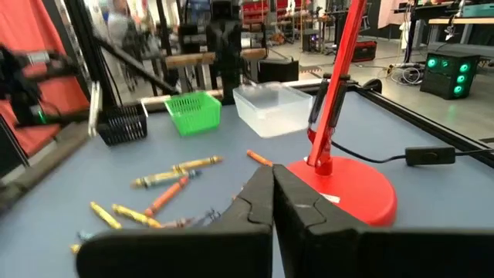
1. Along the approach vector, what's the offset from the TCP to the yellow crayon at (120, 209)?
0.179 m or so.
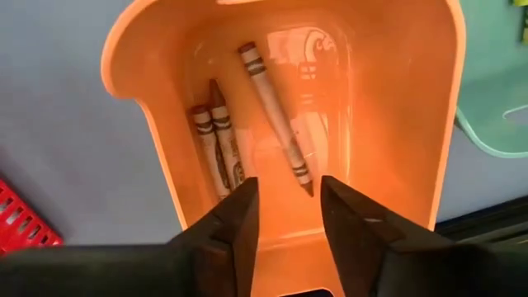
2. Along the approach vector, what's the offset from the TCP to the red basket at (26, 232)?
0.021 m or so.
